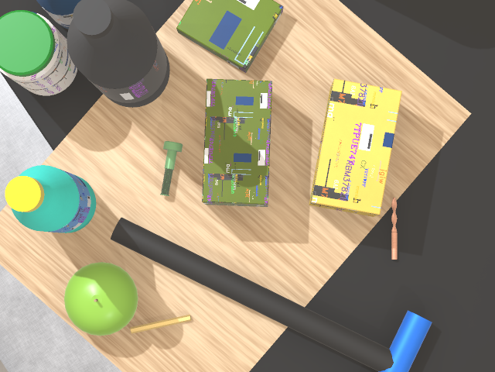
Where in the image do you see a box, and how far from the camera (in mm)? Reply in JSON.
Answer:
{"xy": [355, 148], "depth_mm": 1194}

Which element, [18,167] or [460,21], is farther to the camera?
[18,167]

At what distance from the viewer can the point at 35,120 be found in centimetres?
128.0

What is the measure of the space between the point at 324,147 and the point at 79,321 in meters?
0.290

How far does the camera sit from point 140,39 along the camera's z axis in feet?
3.521

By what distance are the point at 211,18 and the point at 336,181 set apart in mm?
212

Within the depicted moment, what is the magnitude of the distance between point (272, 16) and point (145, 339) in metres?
0.348

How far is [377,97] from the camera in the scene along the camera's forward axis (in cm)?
119.7

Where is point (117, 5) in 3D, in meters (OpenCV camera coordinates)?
(-0.111, -0.154, 1.073)

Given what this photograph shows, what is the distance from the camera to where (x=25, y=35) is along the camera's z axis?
114.1 cm

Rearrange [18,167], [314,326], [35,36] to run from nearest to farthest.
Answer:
[35,36], [314,326], [18,167]

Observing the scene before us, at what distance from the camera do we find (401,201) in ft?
4.169

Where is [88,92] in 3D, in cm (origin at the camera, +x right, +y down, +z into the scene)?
(-16.2, -9.5, 128.1)

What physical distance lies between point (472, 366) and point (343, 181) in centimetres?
24.0

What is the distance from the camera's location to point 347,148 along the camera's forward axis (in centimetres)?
119.5

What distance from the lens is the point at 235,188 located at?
1197 millimetres

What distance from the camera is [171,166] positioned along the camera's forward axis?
4.139 ft

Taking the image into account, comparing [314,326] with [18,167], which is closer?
[314,326]
